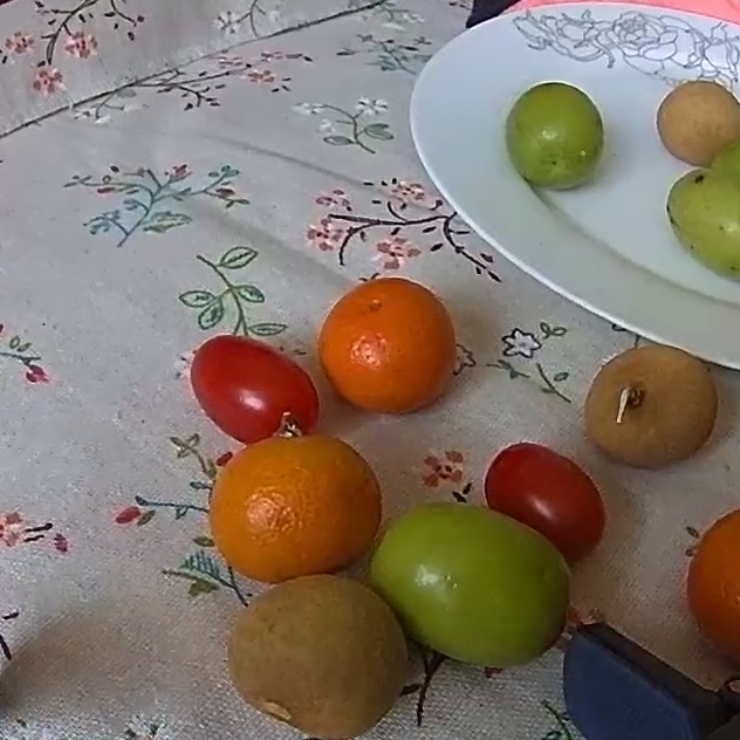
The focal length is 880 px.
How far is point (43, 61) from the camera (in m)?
0.283
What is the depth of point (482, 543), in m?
0.143
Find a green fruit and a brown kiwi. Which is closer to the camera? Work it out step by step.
Green fruit: pixel (474, 582), depth: about 14.1 cm
Brown kiwi: pixel (650, 408), depth: about 16.8 cm
Depths: 14.1 < 16.8
Closer: green fruit
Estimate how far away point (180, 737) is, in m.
0.146
